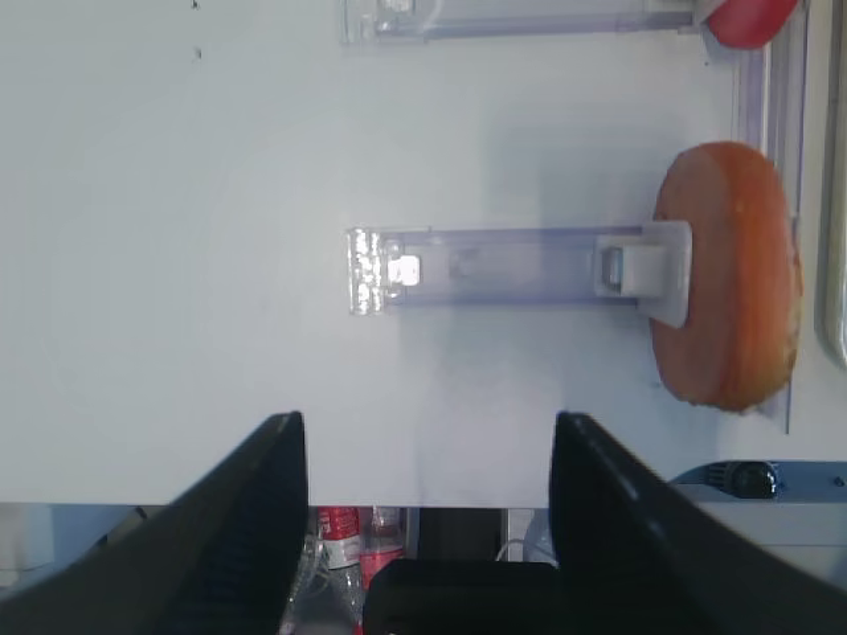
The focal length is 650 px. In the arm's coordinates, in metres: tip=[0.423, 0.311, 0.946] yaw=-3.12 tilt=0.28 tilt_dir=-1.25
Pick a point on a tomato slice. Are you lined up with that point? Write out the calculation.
Tomato slice: pixel (743, 23)
Where the gripper would land: (455, 310)
Error right in the image: about 0.099 m
Error up in the image: about 0.107 m
Image right, in the arm's axes = (cos(yaw), sin(yaw)) = (cos(-3.12), sin(-3.12)) = (-1.000, -0.022)
Image up, in the arm's axes = (-sin(yaw), cos(yaw)) = (0.022, -1.000)
Move = error right * image right + error up * image up = 0.099 * (-1.000, -0.022) + 0.107 * (0.022, -1.000) = (-0.097, -0.109) m
Target = tip + move = (0.423, 0.311) + (-0.097, -0.109) = (0.326, 0.202) m
Distance to move = sqrt((-0.097)^2 + (-0.109)^2) = 0.146 m
Lined up (within 0.02 m)? 0.146 >= 0.02, so no
